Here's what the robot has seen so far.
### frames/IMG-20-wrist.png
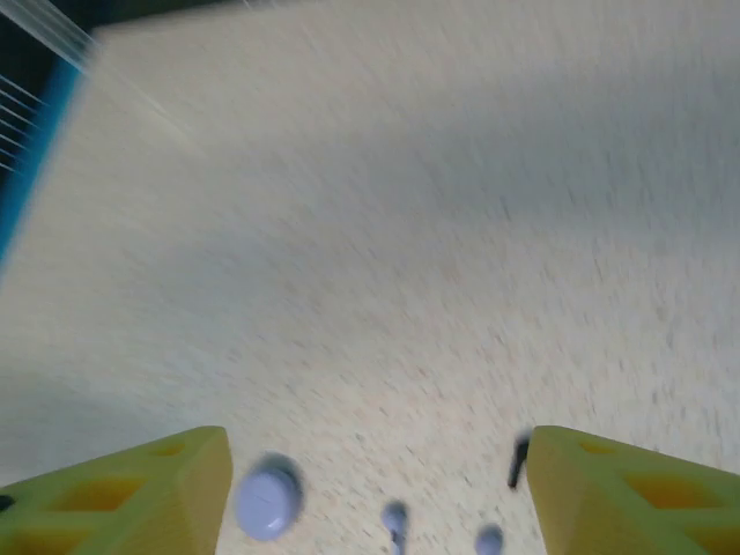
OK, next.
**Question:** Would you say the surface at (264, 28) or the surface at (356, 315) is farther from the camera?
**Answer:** The surface at (264, 28)

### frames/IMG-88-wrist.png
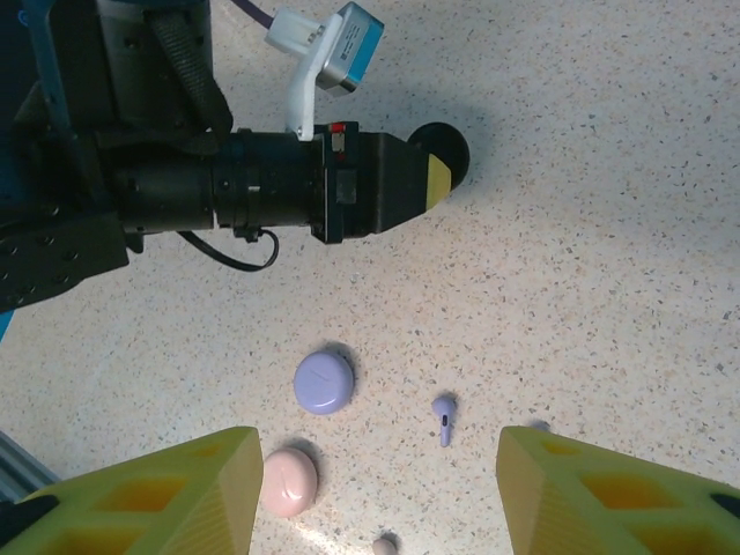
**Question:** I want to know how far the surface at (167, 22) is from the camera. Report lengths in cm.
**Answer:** Approximately 18 cm

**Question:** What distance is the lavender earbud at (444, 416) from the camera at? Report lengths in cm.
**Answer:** Approximately 31 cm

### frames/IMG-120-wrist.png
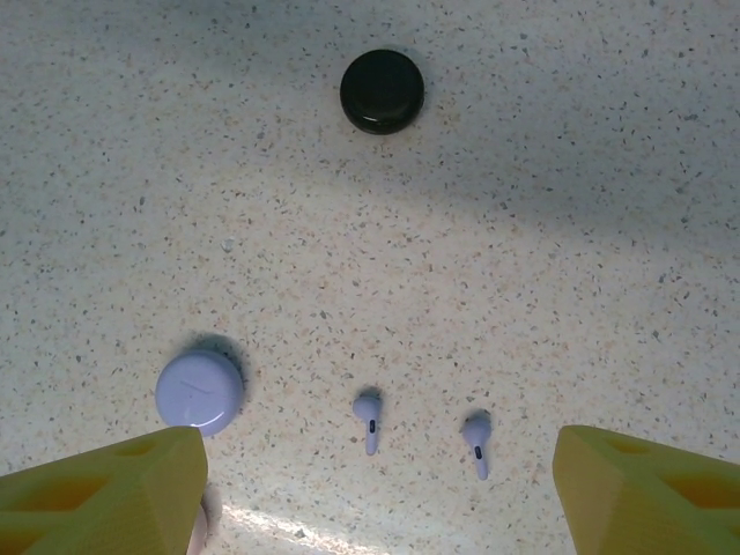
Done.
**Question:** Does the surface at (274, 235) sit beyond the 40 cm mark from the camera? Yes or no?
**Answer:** No

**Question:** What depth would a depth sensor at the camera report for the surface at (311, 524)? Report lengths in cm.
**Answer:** Approximately 26 cm

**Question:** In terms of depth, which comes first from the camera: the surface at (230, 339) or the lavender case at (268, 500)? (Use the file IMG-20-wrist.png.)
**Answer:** The lavender case at (268, 500)

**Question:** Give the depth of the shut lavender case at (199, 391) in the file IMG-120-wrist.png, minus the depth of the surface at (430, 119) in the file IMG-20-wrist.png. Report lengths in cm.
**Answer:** -14 cm

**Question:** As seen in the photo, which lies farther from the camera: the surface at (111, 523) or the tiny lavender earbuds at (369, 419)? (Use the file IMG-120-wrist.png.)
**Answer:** The tiny lavender earbuds at (369, 419)

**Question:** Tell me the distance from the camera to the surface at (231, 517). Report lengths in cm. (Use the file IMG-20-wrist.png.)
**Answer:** Approximately 34 cm

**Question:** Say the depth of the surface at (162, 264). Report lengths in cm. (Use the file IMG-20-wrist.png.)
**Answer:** Approximately 46 cm

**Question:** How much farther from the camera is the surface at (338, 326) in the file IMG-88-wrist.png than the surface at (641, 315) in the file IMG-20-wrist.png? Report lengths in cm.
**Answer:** 9 cm

